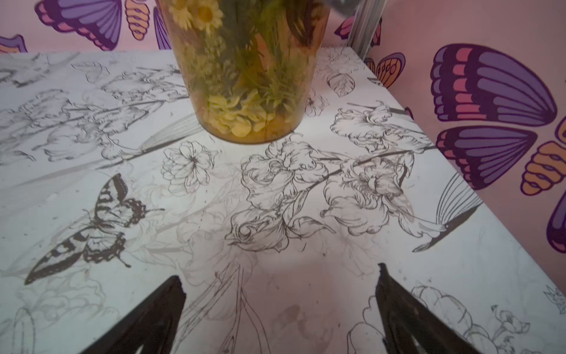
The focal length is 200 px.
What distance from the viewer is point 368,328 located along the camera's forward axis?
14.0 centimetres

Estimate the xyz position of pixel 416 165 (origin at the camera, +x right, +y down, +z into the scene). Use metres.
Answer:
(0.164, -0.008, 0.236)

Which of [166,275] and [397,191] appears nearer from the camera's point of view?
[166,275]

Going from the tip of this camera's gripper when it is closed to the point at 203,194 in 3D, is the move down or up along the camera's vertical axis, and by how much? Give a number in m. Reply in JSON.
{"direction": "up", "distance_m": 0.032}

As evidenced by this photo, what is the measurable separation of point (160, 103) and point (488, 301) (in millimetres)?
383

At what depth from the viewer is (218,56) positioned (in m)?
0.16

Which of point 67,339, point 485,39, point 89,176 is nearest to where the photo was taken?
point 67,339

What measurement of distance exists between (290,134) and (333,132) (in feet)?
0.19

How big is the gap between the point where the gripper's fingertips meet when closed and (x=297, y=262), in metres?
0.07

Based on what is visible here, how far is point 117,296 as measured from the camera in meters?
0.14

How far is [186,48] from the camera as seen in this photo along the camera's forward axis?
0.544ft

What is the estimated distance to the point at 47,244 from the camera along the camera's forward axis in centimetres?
15.3

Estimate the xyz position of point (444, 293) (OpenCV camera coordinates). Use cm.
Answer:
(13.2, 8.9, 15.8)

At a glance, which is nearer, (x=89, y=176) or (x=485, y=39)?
(x=89, y=176)

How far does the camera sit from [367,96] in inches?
12.26

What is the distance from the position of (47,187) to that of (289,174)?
22.4 centimetres

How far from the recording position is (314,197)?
19.9 cm

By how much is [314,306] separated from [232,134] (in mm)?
172

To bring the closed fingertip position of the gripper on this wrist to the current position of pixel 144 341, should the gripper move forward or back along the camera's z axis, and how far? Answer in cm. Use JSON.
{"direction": "back", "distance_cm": 2.4}

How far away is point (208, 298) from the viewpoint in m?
0.14

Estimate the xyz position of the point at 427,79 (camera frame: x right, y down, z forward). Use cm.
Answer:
(23.1, -13.7, 30.9)

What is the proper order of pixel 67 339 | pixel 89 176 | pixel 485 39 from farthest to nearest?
pixel 485 39 → pixel 89 176 → pixel 67 339

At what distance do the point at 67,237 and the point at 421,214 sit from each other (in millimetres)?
313

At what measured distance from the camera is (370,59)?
428mm

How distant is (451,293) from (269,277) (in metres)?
0.15

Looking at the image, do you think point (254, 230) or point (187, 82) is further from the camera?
point (187, 82)

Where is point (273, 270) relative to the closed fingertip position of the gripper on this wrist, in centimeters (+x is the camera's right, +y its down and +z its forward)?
(-0.5, 2.0, 6.2)
